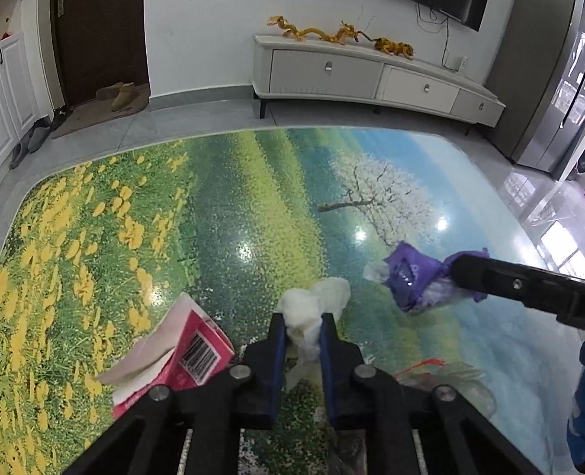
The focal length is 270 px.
the spot at pixel 322,109 vs the spot at pixel 375,78 nearer	The spot at pixel 375,78
range to the spot at pixel 366,416	6.2 centimeters
farther target (the spot at pixel 304,230, the spot at pixel 445,71)	The spot at pixel 445,71
the spot at pixel 90,141 depth	109.4 centimeters
